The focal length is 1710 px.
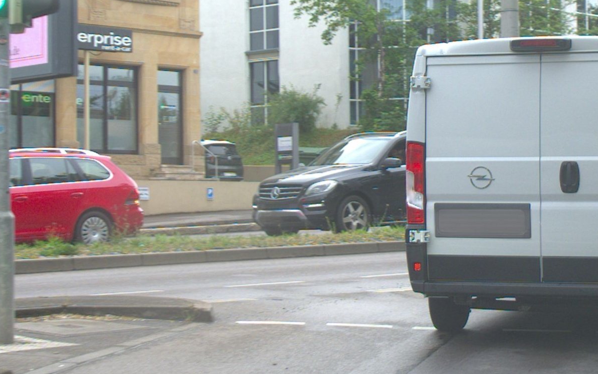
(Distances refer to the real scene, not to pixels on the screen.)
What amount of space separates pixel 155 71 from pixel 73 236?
986 inches

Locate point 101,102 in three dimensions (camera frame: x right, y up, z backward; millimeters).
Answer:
(-5076, 2148, -43974)

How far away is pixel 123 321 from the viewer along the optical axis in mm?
13148

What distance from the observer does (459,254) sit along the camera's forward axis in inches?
470

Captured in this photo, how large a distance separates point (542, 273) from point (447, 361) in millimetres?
897

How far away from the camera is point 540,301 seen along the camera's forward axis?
11.7 m

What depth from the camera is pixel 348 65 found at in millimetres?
56338

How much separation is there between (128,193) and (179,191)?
59.1ft

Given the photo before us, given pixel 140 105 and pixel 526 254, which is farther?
pixel 140 105

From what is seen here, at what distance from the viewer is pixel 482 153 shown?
38.9 ft

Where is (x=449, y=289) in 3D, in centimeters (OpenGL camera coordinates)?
(105, -71, -1193)

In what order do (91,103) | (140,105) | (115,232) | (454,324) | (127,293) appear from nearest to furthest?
(454,324) → (127,293) → (115,232) → (91,103) → (140,105)

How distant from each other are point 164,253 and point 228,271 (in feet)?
6.20

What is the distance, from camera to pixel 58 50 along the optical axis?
104 ft

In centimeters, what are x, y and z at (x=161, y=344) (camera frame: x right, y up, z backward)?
(-94, -108, -1177)

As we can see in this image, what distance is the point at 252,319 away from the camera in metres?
13.5

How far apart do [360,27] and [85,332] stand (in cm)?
4459

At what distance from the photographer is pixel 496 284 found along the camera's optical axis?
11.9 metres

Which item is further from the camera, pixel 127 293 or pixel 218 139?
pixel 218 139

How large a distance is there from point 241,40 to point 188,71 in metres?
11.5

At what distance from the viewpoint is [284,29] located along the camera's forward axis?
58597 mm

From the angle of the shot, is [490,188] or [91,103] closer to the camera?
[490,188]

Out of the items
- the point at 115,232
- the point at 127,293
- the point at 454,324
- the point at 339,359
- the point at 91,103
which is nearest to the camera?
the point at 339,359
